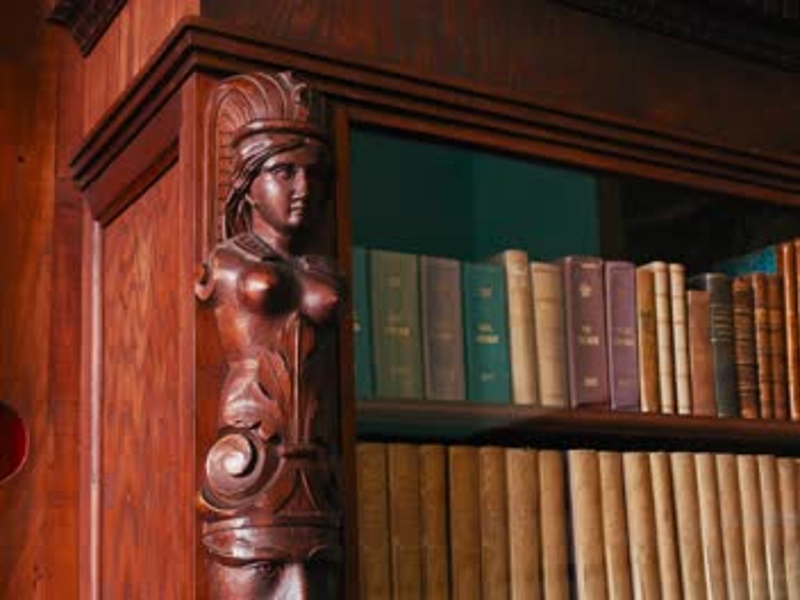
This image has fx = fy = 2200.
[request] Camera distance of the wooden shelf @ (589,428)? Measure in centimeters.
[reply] 300.6 cm
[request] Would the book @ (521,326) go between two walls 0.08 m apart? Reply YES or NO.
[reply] YES
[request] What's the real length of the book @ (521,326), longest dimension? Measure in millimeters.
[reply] 206 mm
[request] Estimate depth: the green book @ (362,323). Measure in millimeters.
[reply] 2797 mm
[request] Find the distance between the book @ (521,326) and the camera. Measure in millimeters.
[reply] 2977 mm
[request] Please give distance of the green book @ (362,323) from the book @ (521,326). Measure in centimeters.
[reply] 27.0 cm
